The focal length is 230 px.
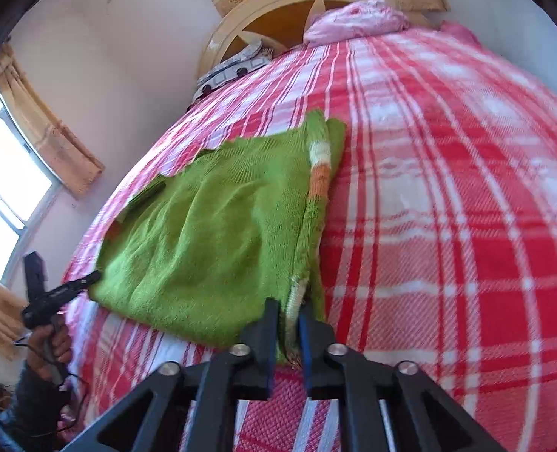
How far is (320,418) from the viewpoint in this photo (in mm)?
86

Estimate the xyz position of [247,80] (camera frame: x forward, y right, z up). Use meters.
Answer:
(0.932, -0.149, 0.687)

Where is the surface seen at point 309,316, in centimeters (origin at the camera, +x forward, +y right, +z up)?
(9.9, 1.4, -4.1)

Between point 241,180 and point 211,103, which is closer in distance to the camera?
point 241,180

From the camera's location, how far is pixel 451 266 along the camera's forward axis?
106 mm

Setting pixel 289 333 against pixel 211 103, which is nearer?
pixel 289 333

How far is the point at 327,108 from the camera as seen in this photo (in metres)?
0.32

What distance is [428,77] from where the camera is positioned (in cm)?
26.4

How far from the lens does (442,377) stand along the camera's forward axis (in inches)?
2.77

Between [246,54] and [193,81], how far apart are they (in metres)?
0.73

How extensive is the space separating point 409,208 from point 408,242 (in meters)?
0.03

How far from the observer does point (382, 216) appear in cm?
15.6

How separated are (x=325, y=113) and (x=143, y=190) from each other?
34.6cm

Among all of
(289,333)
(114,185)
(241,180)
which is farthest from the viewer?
(114,185)

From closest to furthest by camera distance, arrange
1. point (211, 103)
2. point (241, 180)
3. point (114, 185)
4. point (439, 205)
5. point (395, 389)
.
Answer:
point (395, 389) < point (439, 205) < point (241, 180) < point (211, 103) < point (114, 185)

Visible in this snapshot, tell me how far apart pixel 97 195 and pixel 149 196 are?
57.68 inches

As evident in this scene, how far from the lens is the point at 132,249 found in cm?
28.2

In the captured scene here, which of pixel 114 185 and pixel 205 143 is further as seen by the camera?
pixel 114 185

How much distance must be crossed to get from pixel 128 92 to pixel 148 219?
2.07 metres

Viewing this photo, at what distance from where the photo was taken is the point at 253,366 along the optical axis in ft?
0.23

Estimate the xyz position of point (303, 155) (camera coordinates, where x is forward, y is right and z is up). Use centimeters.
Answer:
(22.4, 2.4, 7.1)

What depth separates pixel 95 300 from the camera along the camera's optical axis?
0.27m

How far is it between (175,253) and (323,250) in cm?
14.4
